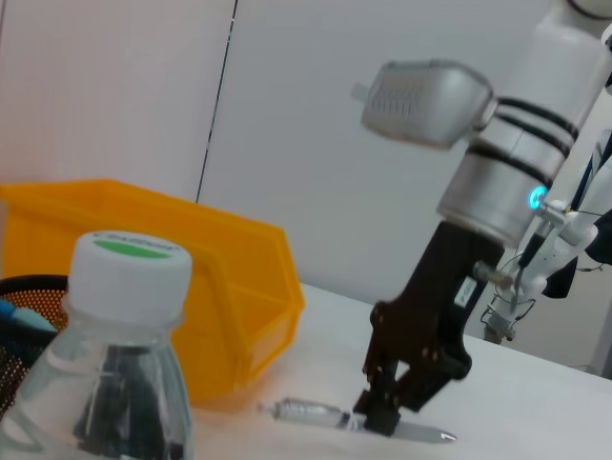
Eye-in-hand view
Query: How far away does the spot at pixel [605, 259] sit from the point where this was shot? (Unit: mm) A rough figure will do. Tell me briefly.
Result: Around 1906 mm.
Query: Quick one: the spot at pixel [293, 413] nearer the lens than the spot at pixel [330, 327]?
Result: yes
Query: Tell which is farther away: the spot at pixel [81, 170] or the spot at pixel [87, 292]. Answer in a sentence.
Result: That would be the spot at pixel [81, 170].
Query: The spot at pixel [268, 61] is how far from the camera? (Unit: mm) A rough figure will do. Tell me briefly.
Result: Approximately 872 mm.
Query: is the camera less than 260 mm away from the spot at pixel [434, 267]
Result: no
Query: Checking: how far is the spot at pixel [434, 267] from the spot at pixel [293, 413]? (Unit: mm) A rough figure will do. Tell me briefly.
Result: Roughly 144 mm.
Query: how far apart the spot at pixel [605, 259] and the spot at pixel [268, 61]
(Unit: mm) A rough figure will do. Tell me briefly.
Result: Around 1422 mm.
